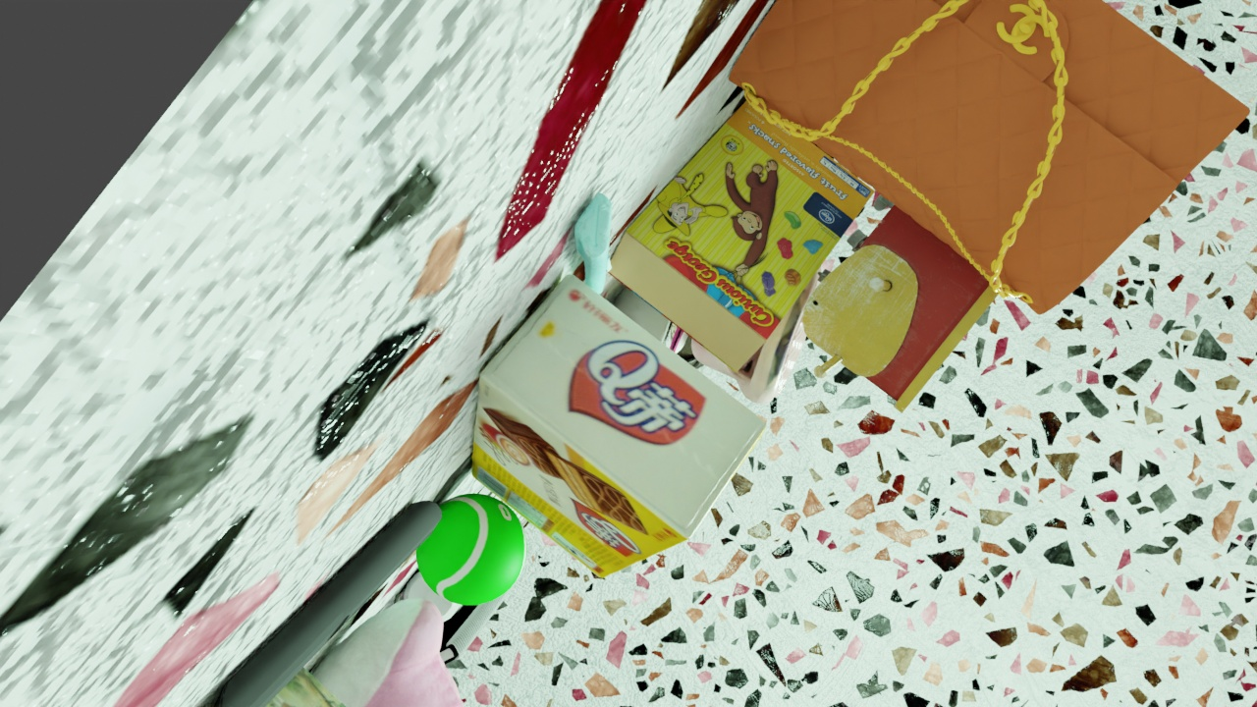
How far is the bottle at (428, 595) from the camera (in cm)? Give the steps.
Opposite edges: (407, 582), (451, 618)
Actual size: about 4.8 cm
Apparent size = sqrt((451 - 407)^2 + (618 - 582)^2) = 57 px
Focal length: about 900 px
Distance = focal length * actual size / apparent size = 900 * 4.8 / 57 = 75.8 cm
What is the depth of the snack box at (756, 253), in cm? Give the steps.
Opposite edges: (807, 142), (668, 320)
Actual size: about 12.3 cm
Apparent size = sqrt((807 - 668)^2 + (320 - 142)^2) = 226 px
Distance = focal length * actual size / apparent size = 900 * 12.3 / 226 = 49.0 cm
